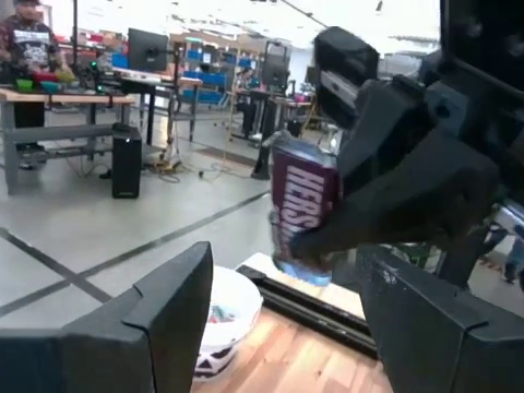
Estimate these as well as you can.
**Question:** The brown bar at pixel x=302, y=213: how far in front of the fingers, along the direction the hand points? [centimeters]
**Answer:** The brown bar at pixel x=302, y=213 is 3.8 cm ahead.

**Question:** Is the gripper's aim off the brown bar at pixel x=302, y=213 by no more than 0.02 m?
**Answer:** Yes

